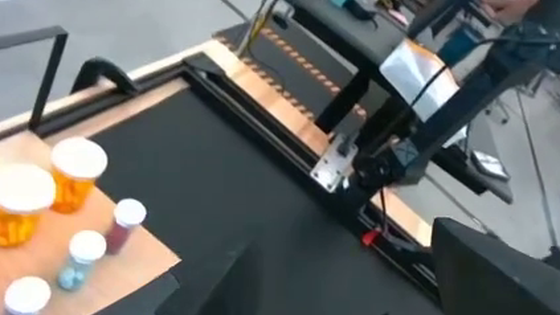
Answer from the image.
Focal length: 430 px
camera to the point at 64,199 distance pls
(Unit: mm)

421 mm

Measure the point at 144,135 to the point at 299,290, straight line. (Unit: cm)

30.5 cm

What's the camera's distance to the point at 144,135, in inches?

24.3 in

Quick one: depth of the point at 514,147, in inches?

167.5 in

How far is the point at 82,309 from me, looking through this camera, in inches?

15.2 in

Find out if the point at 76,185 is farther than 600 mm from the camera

no

